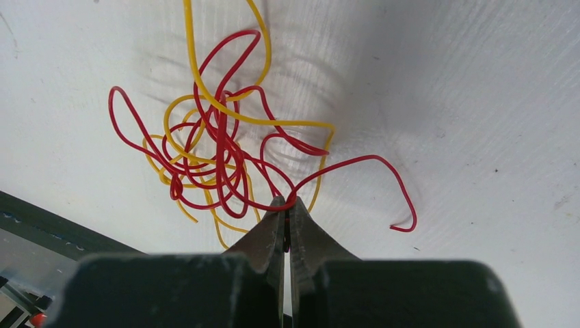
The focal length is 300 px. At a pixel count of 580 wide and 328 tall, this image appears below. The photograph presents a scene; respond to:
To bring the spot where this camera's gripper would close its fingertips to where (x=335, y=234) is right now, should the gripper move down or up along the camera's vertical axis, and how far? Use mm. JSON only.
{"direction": "down", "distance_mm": 27}

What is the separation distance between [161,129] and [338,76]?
0.379ft

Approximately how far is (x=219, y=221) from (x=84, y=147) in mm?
116

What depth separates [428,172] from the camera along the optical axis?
0.142 m

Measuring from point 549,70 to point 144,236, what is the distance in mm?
319

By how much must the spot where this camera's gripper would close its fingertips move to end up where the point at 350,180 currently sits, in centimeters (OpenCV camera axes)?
(3.4, -1.0, 1.2)

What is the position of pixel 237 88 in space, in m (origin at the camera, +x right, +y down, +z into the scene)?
(-0.026, -0.038, 0.145)

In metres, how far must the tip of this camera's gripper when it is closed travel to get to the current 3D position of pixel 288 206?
0.027

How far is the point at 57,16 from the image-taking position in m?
0.150

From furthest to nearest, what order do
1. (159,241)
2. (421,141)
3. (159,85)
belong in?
(159,241), (159,85), (421,141)

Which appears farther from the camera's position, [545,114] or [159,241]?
[159,241]

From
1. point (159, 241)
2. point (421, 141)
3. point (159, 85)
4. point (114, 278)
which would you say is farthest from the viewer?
point (159, 241)

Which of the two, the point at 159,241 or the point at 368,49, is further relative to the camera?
the point at 159,241

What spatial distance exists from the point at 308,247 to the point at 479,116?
0.297 ft

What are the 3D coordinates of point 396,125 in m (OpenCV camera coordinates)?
(0.047, -0.018, 0.132)

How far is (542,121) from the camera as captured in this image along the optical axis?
11.2 cm

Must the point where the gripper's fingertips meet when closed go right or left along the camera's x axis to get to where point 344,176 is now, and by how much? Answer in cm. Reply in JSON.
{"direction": "right", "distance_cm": 3.1}

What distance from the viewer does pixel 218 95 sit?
0.452 ft

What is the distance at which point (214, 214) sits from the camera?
0.226m

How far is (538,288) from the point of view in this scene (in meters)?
0.171

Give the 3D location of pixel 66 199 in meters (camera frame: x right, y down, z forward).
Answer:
(-0.224, 0.033, 0.292)

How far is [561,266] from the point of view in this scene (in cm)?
15.5

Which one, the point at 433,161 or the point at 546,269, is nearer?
the point at 433,161

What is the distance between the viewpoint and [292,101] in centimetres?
14.0

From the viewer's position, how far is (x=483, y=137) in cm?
12.3

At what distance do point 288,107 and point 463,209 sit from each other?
10.3cm

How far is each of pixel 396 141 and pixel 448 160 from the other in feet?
0.082
